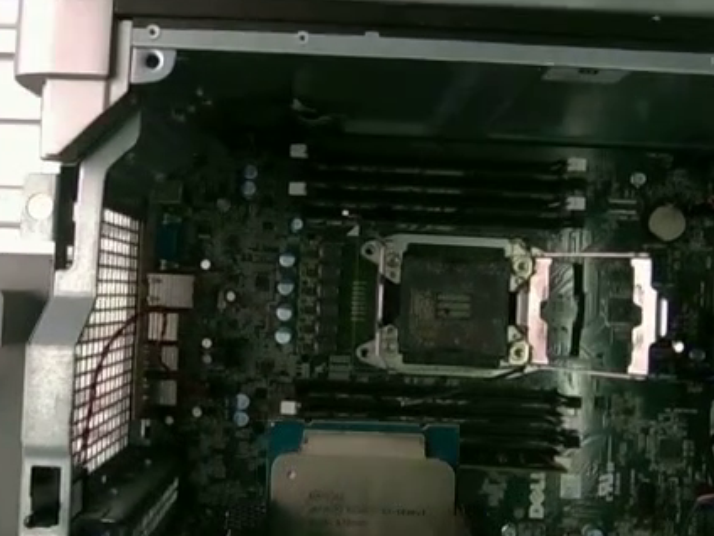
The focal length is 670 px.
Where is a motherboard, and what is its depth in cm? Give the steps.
Position in the image: (511, 294)
Edge pixels: (144, 346), (700, 383)
Span in the image = √((700 - 144)² + (383 - 346)²) = 557 px
True span ≈ 30.0 cm
Distance from the camera = focal length · true span / span in the image = 670 · 30.0 / 557 = 36.1 cm
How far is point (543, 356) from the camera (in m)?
0.35
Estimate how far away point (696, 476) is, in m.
0.36
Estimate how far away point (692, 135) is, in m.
0.33
